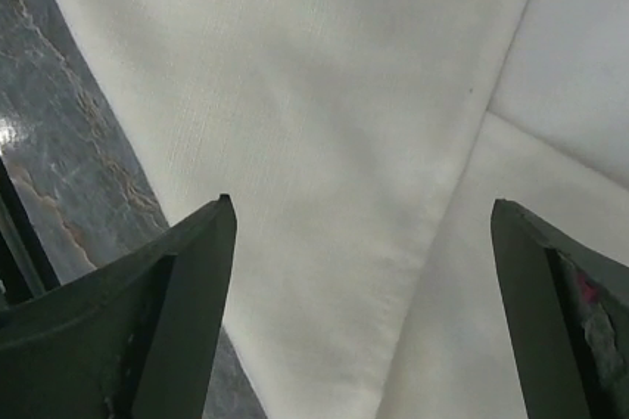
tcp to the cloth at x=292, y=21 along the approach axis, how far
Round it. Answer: 3 in
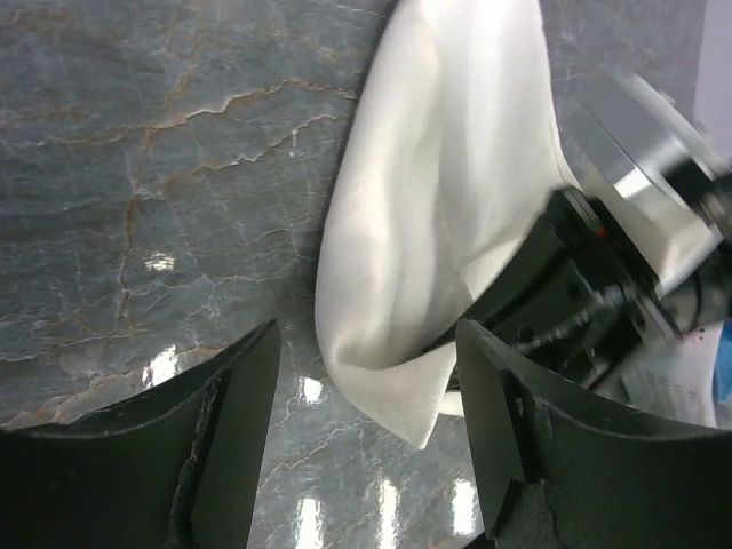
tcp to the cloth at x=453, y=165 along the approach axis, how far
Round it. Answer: 6 in
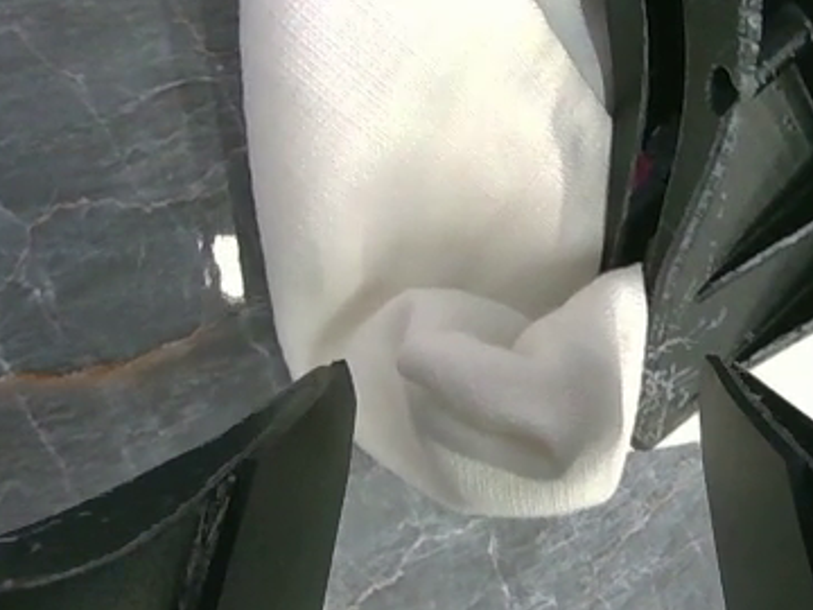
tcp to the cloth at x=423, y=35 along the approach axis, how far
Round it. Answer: 3 in
